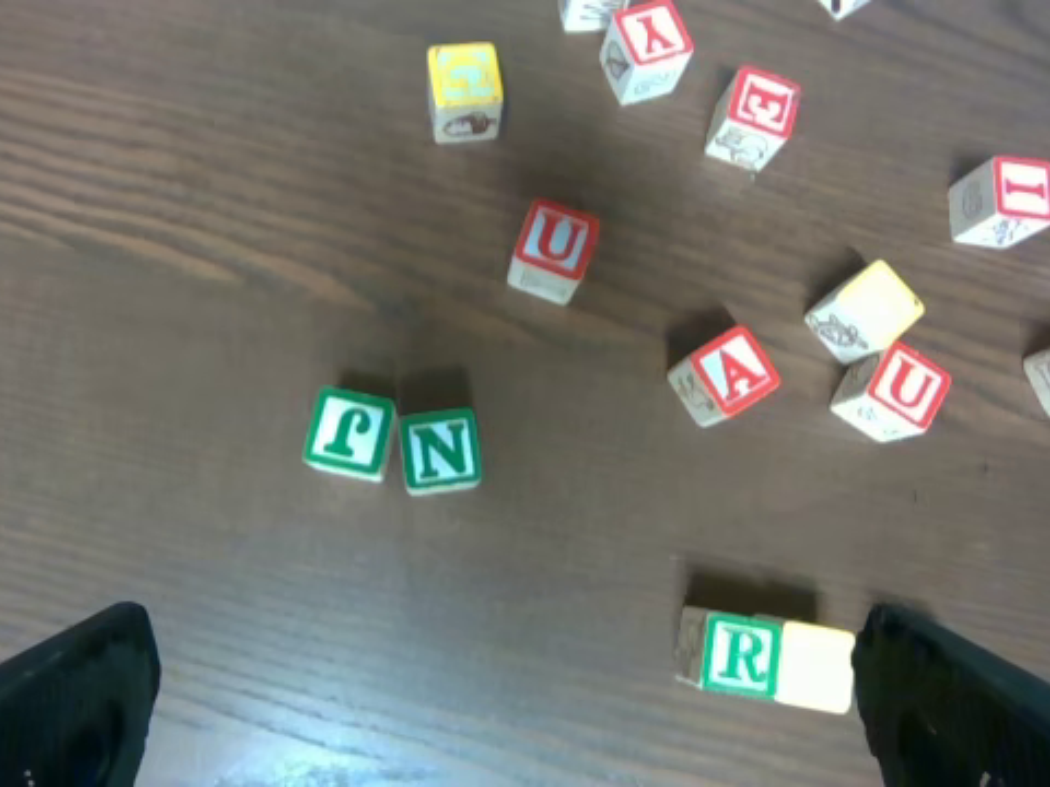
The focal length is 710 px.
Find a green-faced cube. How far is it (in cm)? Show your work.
Location: (351, 425)
Edges: (342, 473), (359, 393)
Apparent span = sqrt((359 - 342)**2 + (473 - 393)**2) = 82 px
Physical span ~ 3.1 cm
Distance from the camera = focal length * physical span / apparent span = 710 * 3.1 / 82 = 26.8 cm
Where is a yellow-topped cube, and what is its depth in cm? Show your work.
Location: (871, 309)
Edges: (842, 286), (889, 343)
Apparent span = sqrt((889 - 842)**2 + (343 - 286)**2) = 74 px
Physical span ~ 3.1 cm
Distance from the camera = focal length * physical span / apparent span = 710 * 3.1 / 74 = 29.7 cm
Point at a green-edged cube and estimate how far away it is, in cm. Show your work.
Location: (442, 468)
Edges: (435, 411), (445, 489)
Apparent span = sqrt((445 - 435)**2 + (489 - 411)**2) = 79 px
Physical span ~ 3.0 cm
Distance from the camera = focal length * physical span / apparent span = 710 * 3.0 / 79 = 27.0 cm
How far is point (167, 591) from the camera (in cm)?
28.4
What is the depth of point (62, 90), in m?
0.324
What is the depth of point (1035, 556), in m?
0.319
